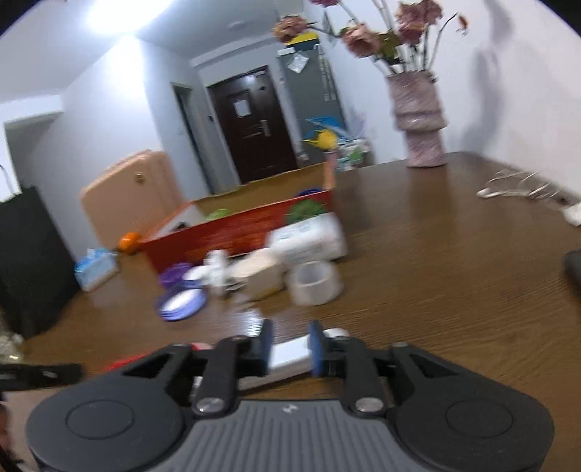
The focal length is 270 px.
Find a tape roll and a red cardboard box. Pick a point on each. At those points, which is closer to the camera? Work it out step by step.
Tape roll: at (313, 284), depth ≈ 24.7 cm
Red cardboard box: at (263, 217), depth ≈ 35.9 cm
Compare the depths: 24.7 < 35.9
Closer: tape roll
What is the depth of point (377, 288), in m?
0.25
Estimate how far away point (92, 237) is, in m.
2.98
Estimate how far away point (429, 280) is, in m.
0.23
